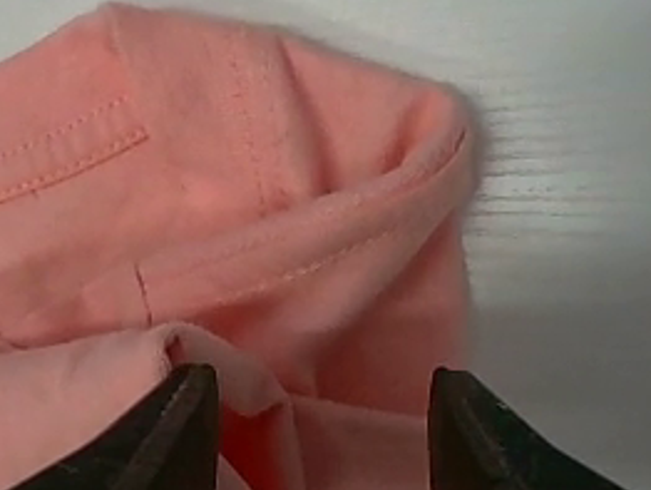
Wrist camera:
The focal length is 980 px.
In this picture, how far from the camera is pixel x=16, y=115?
around 0.204 metres
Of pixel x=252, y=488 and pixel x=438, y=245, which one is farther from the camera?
pixel x=438, y=245
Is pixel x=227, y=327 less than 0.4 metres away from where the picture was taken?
yes
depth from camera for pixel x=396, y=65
around 0.187 metres
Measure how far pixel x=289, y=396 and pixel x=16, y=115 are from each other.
around 0.087 metres
